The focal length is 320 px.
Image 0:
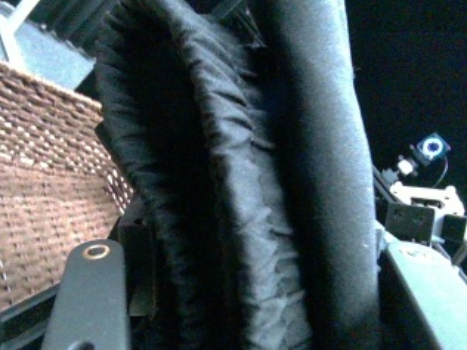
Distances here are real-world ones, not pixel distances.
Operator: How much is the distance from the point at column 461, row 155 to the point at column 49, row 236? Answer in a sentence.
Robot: The point at column 461, row 155 and the point at column 49, row 236 are 128.2 cm apart.
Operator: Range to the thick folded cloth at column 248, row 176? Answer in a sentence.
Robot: Judging by eye, the thick folded cloth at column 248, row 176 is 6.5 cm from the camera.
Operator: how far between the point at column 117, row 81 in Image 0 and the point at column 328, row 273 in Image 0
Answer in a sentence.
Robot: The distance from the point at column 117, row 81 in Image 0 to the point at column 328, row 273 in Image 0 is 6.4 cm.
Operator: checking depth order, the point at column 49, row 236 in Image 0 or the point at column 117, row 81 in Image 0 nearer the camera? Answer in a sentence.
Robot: Of the point at column 49, row 236 in Image 0 and the point at column 117, row 81 in Image 0, the lower depth value goes to the point at column 117, row 81 in Image 0.
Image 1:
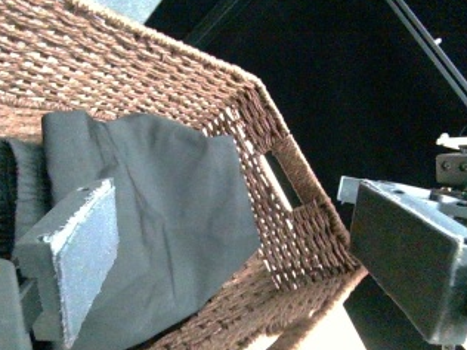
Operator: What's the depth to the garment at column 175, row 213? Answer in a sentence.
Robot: The garment at column 175, row 213 is at a depth of 30.4 cm.
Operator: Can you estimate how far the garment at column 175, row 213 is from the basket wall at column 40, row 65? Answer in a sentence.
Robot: A string stretched from the basket wall at column 40, row 65 to the garment at column 175, row 213 would measure 16.8 cm.
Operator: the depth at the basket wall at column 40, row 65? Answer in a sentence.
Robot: From the viewpoint of this photo, the basket wall at column 40, row 65 is 23.9 cm away.
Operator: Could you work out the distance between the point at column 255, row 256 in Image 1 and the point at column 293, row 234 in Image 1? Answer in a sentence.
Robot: Taking depth into account, the point at column 255, row 256 in Image 1 and the point at column 293, row 234 in Image 1 are 5.7 cm apart.
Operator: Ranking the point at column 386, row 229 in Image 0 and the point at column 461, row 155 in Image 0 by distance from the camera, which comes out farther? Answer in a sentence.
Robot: In terms of distance to the camera, between the point at column 386, row 229 in Image 0 and the point at column 461, row 155 in Image 0 the larger belongs to the point at column 461, row 155 in Image 0.
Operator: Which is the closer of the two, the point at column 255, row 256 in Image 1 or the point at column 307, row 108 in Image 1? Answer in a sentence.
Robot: Of the point at column 307, row 108 in Image 1 and the point at column 255, row 256 in Image 1, the one nearer the lens is the point at column 255, row 256 in Image 1.
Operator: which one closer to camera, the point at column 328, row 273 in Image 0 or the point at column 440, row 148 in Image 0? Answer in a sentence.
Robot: The point at column 328, row 273 in Image 0 and the point at column 440, row 148 in Image 0 differ in depth, and the closer of them is the point at column 328, row 273 in Image 0.
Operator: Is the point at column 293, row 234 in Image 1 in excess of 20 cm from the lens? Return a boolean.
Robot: true
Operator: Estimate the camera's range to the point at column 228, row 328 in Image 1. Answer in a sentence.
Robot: Relative to the camera, the point at column 228, row 328 in Image 1 sits at a depth of 29.8 cm.
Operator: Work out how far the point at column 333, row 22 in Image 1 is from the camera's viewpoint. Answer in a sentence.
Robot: The photo places the point at column 333, row 22 in Image 1 at a depth of 133.2 cm.
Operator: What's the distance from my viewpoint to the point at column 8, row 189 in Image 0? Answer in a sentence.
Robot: The point at column 8, row 189 in Image 0 sits 31.7 cm from the camera.
